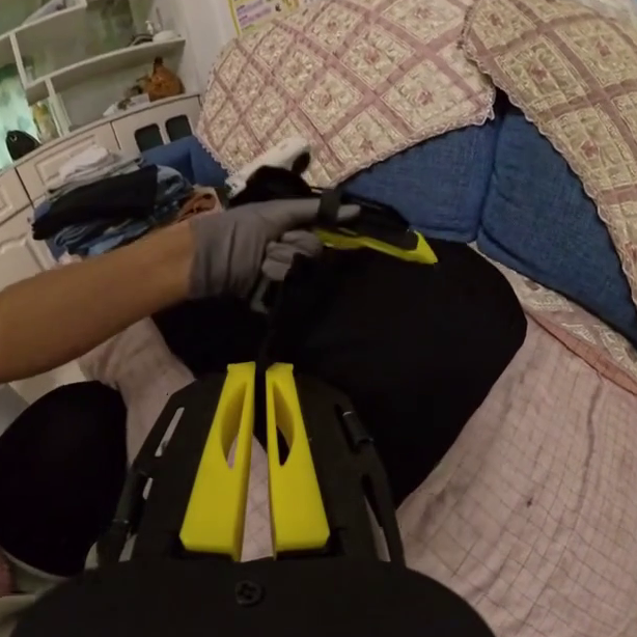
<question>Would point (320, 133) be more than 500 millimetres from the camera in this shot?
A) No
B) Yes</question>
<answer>B</answer>
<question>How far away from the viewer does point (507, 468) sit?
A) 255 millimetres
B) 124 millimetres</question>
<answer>A</answer>
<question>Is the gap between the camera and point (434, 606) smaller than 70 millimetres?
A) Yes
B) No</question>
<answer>A</answer>
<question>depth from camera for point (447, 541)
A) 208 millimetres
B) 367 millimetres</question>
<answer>A</answer>
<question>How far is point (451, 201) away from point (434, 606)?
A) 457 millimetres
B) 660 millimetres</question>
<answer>B</answer>
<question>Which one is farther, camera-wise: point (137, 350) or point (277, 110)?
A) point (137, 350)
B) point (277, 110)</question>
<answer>B</answer>
